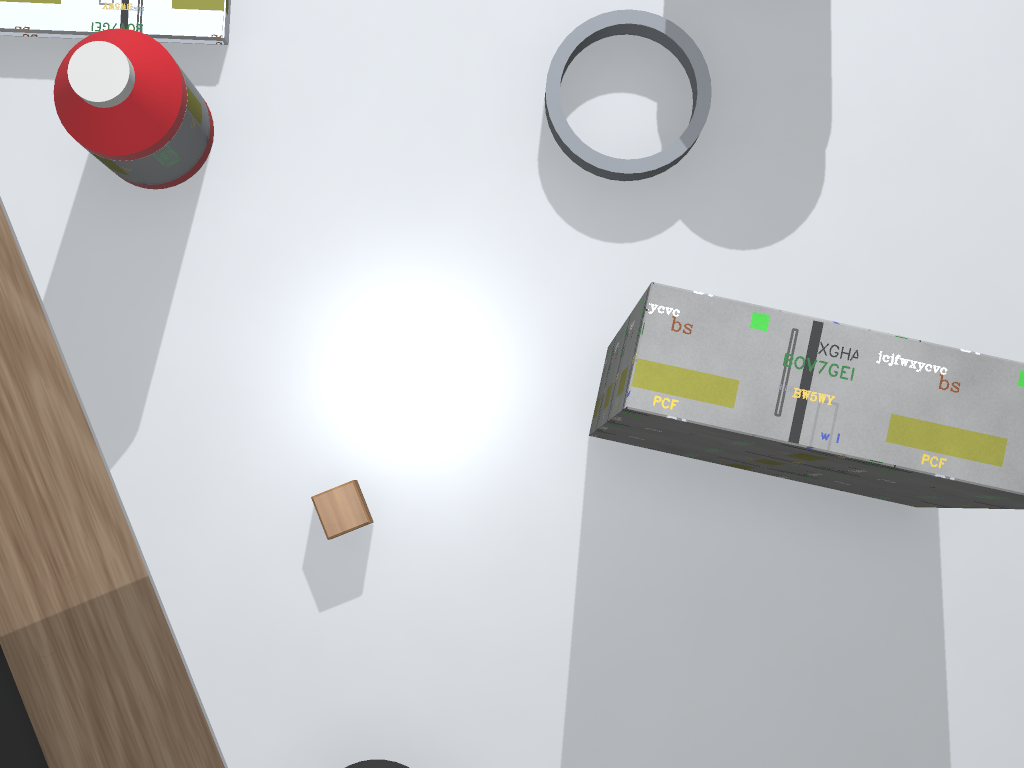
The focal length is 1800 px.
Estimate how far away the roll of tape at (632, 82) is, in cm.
100.0
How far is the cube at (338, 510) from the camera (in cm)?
101.2
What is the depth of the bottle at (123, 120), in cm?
92.2
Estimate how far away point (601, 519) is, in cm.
100.3
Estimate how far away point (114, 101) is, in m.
0.878
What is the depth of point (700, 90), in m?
0.995
